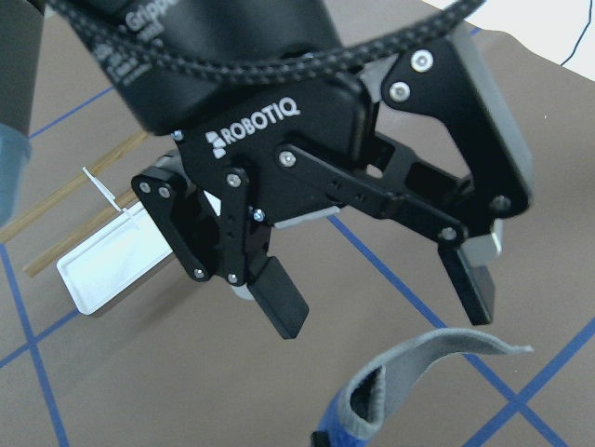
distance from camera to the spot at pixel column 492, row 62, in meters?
approx. 0.650m
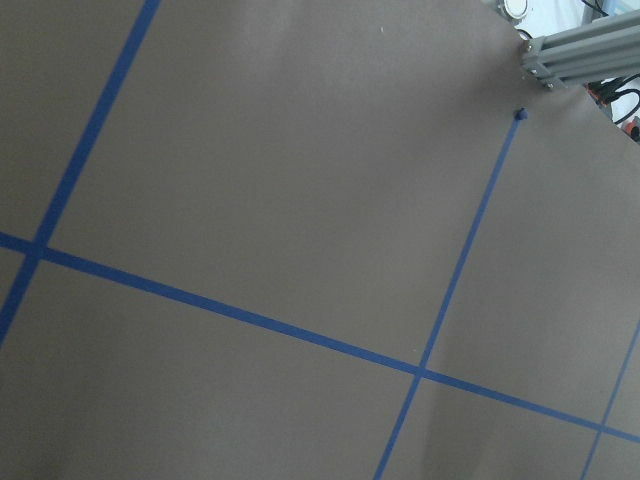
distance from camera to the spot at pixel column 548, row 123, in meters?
approx. 0.575m
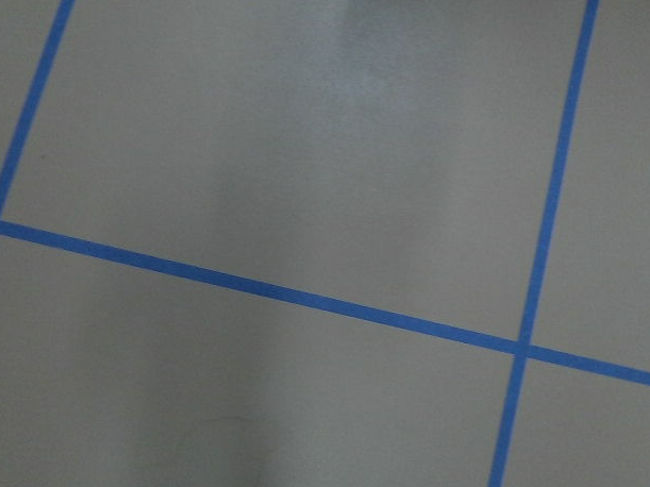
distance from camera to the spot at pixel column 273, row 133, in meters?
approx. 0.372m
